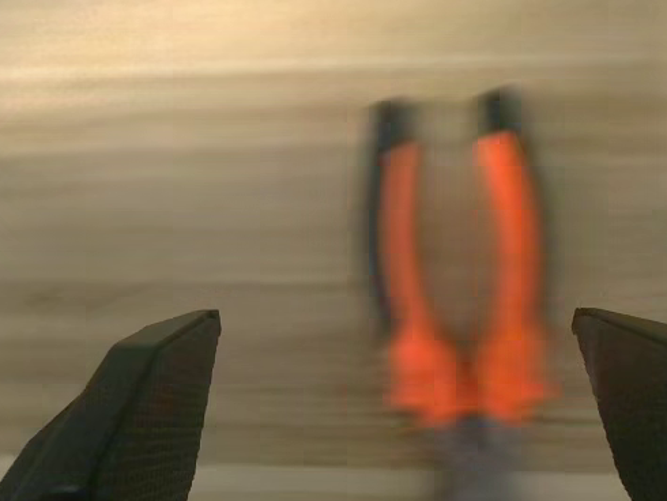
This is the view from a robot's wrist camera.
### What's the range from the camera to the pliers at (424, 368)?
It's 0.155 metres away.

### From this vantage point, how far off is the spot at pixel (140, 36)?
The spot at pixel (140, 36) sits about 0.203 metres away.

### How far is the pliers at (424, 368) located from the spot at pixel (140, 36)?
Close to 0.158 metres.

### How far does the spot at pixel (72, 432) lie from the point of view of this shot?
Depth: 0.061 metres.

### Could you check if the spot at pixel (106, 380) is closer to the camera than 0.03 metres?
No

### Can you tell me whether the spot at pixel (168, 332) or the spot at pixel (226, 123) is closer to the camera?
Closer: the spot at pixel (168, 332)

